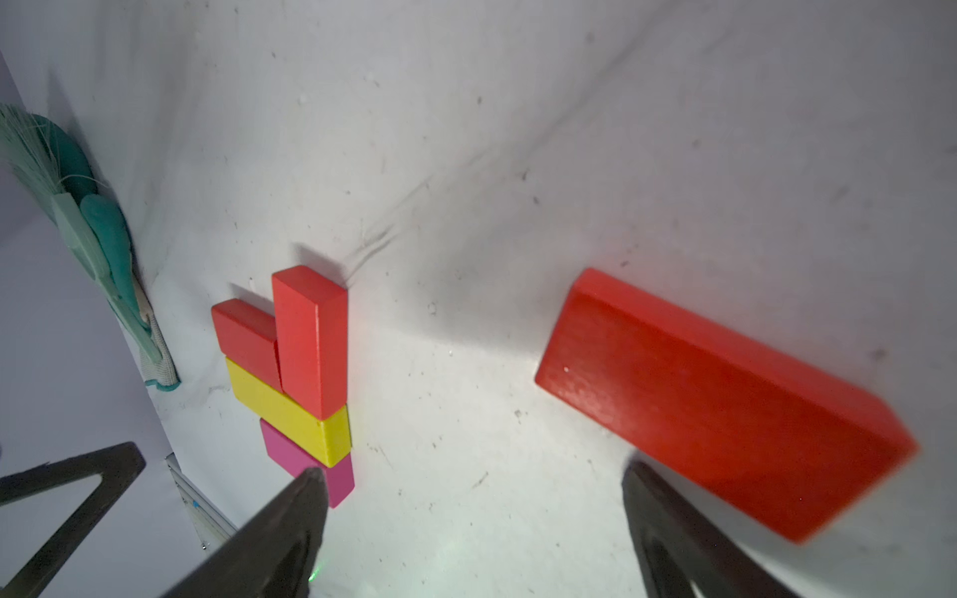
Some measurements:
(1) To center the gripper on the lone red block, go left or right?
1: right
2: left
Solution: 1
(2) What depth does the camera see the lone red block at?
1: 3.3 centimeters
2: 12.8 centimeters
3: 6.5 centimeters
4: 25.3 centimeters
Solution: 3
